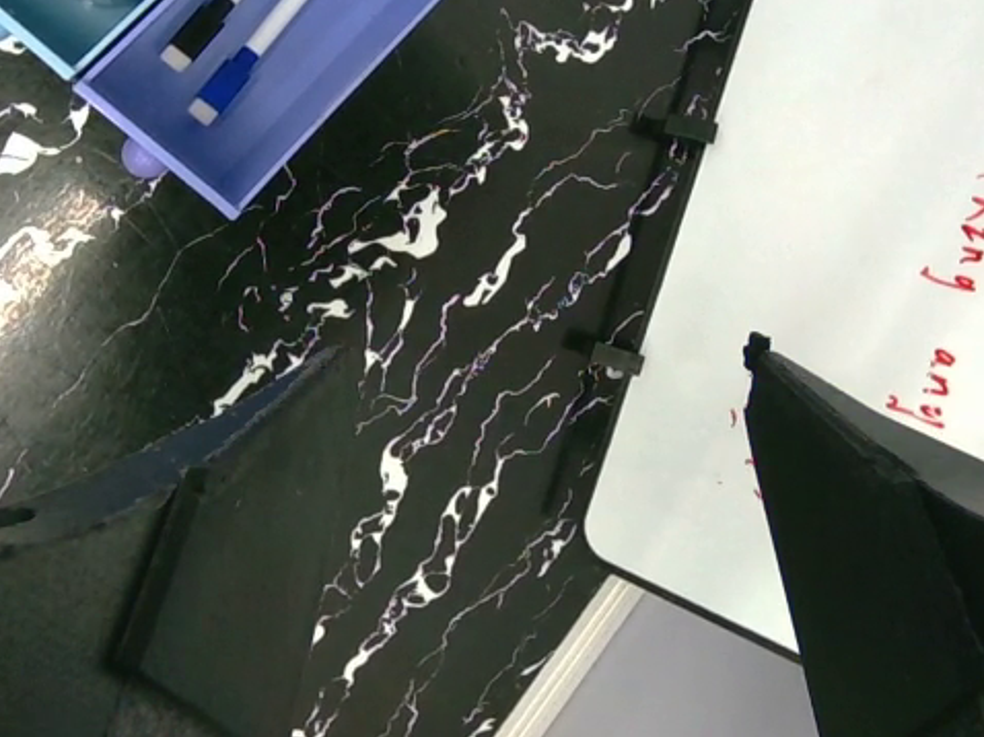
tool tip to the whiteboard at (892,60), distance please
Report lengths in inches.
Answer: approx 15.2 inches
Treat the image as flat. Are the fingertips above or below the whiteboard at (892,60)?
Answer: below
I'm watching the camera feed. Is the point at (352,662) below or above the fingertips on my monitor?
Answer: below
